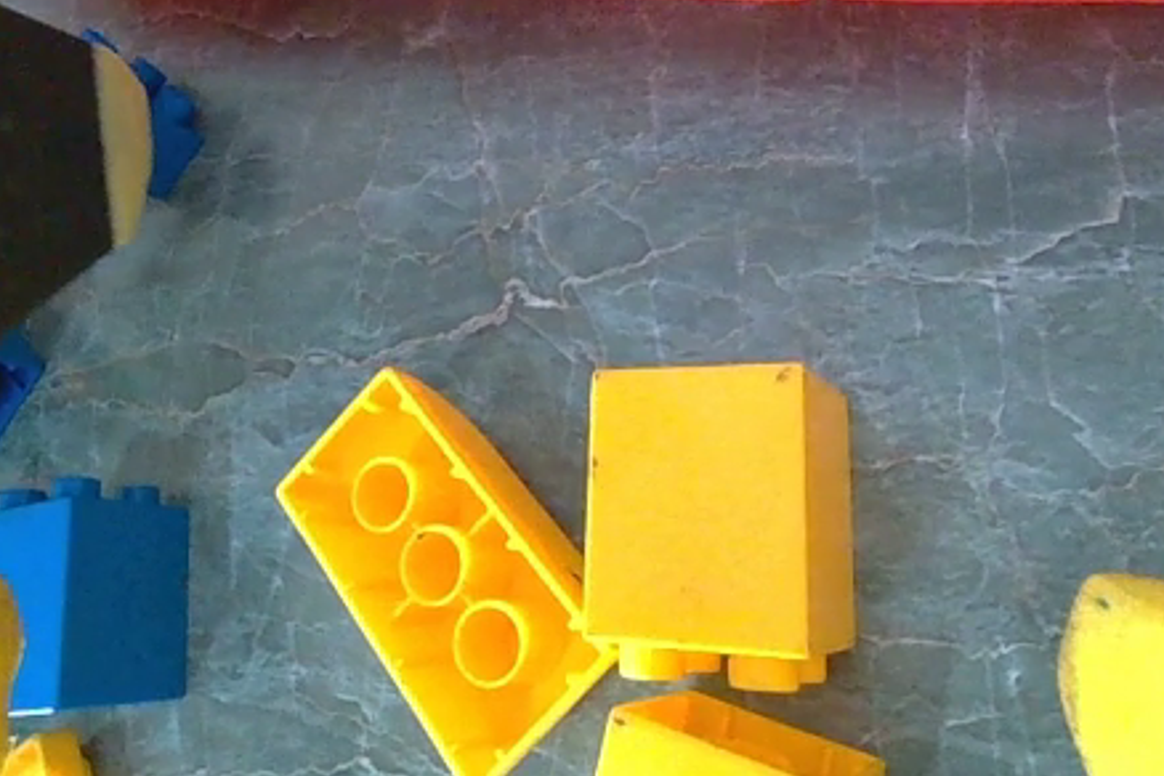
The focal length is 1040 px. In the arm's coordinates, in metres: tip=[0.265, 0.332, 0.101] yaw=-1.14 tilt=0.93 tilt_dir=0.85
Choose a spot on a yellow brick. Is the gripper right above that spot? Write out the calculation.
Yellow brick: pixel (721, 522)
Going straight down, the gripper lands at: (733, 628)
Error right in the image ≈ -0.001 m
Error up in the image ≈ 0.014 m
Image right, in the arm's axes = (cos(yaw), sin(yaw)) = (cos(-1.14), sin(-1.14)) = (0.418, -0.909)
Image up, in the arm's axes = (-sin(yaw), cos(yaw)) = (0.909, 0.418)
Move = error right × image right + error up × image up = -0.001 × (0.418, -0.909) + 0.014 × (0.909, 0.418) = (0.012, 0.007) m
New position = tip + move = (0.265, 0.332) + (0.012, 0.007) = (0.277, 0.339) m
Distance to move = √(0.012² + 0.007²) = 0.014 m
Lined up (within 0.02 m)? 0.014 < 0.02, so yes
